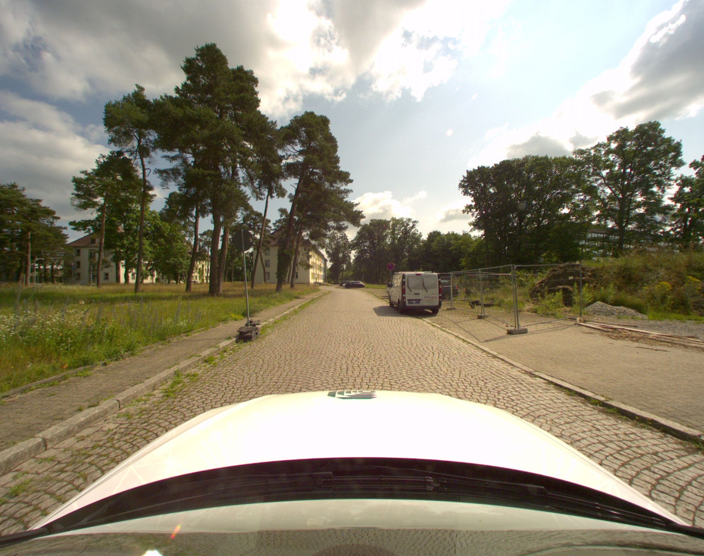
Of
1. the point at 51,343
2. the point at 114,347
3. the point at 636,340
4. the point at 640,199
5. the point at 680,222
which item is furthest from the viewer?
the point at 640,199

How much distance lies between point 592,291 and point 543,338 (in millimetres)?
8979

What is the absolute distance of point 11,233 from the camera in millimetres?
39435

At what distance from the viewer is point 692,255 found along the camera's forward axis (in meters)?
14.3

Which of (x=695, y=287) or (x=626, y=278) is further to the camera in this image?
(x=626, y=278)

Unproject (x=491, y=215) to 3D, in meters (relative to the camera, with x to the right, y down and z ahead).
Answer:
(29.57, -13.04, 63.17)

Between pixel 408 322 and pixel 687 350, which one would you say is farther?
pixel 408 322

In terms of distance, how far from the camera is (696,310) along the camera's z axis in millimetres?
11879

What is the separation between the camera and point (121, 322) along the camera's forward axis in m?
6.19

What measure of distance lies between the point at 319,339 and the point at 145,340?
3854mm

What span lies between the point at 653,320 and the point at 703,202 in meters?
45.7

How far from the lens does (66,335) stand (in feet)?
16.9

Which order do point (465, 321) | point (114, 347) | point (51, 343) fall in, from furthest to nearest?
point (465, 321) > point (114, 347) > point (51, 343)

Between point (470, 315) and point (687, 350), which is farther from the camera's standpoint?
point (470, 315)

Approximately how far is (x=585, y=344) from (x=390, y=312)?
7.89 metres

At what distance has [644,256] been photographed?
1491 cm

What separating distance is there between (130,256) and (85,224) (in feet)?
25.8

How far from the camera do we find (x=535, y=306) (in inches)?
527

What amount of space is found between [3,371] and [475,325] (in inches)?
416

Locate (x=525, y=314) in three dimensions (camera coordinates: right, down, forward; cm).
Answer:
(703, 149, 1207)

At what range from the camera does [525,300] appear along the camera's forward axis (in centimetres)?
1451

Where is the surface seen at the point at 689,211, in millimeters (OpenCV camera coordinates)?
(46669, -9079, 41530)

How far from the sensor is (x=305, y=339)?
7.31 meters
